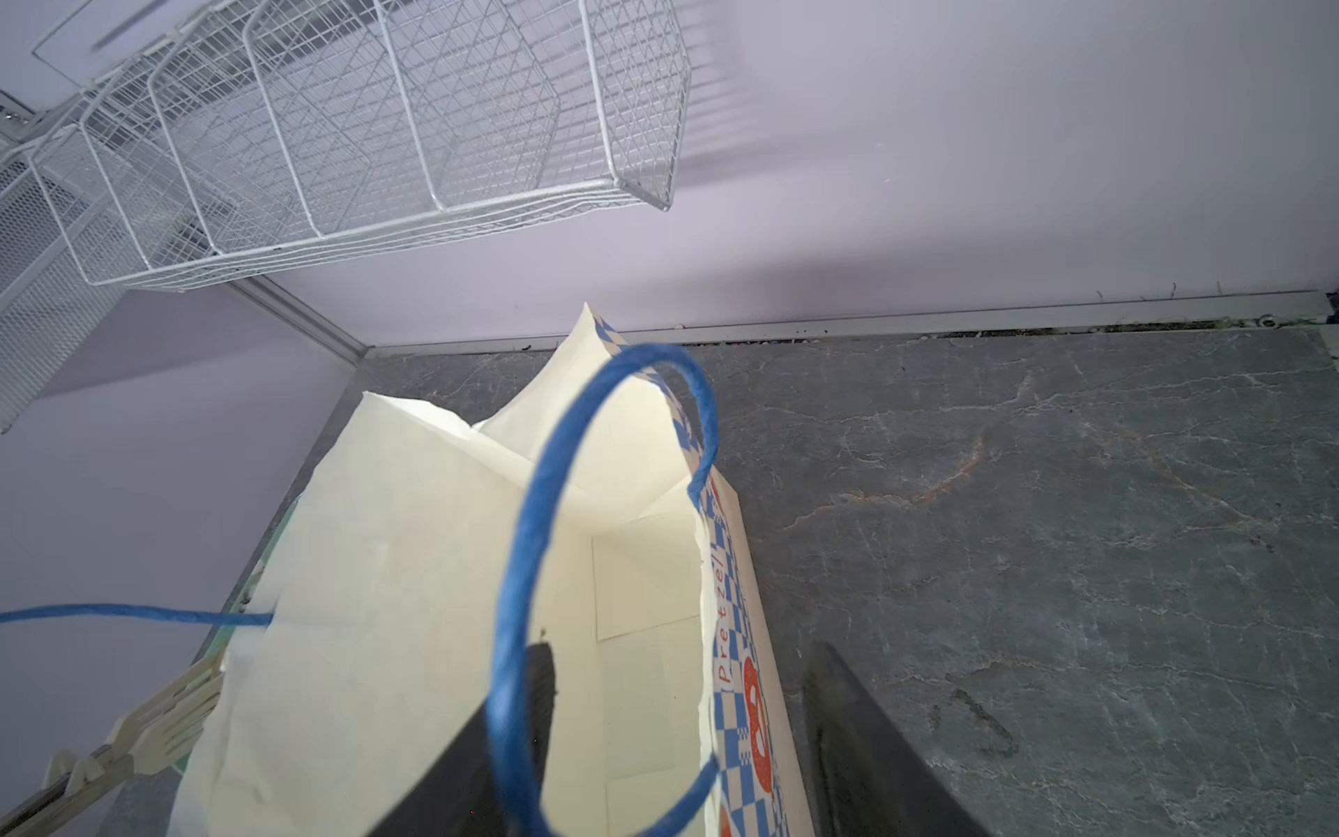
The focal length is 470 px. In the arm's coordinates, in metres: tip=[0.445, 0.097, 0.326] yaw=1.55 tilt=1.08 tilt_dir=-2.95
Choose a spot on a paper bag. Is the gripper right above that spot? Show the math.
Paper bag: at (356, 687)
Going straight down, the gripper lands at: (825, 710)
Error right in the picture ~ -0.199 m
Error up in the picture ~ 0.006 m
Picture right, in the arm's axes = (cos(yaw), sin(yaw)) = (cos(1.55), sin(1.55)) = (0.021, 1.000)
Picture up, in the arm's axes = (-sin(yaw), cos(yaw)) = (-1.000, 0.021)
Move = error right * picture right + error up * picture up = -0.199 * (0.021, 1.000) + 0.006 * (-1.000, 0.021) = (-0.010, -0.199) m
New position = tip + move = (0.445, 0.097) + (-0.010, -0.199) = (0.435, -0.102) m
Distance to move = sqrt((-0.010)**2 + (-0.199)**2) = 0.199 m
Lined up (within 0.02 m)? 0.199 >= 0.02, so no
